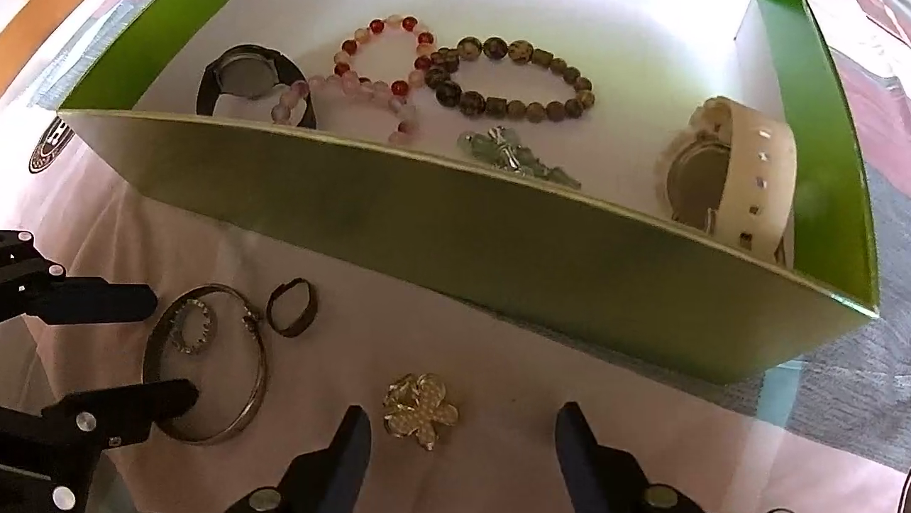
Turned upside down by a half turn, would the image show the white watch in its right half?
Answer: no
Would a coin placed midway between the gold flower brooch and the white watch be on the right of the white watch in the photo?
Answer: no
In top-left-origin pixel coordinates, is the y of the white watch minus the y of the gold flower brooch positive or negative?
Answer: negative
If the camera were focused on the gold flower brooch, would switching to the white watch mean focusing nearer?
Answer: yes
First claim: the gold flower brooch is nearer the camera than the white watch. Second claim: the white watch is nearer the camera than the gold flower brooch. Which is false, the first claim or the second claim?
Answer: the first claim
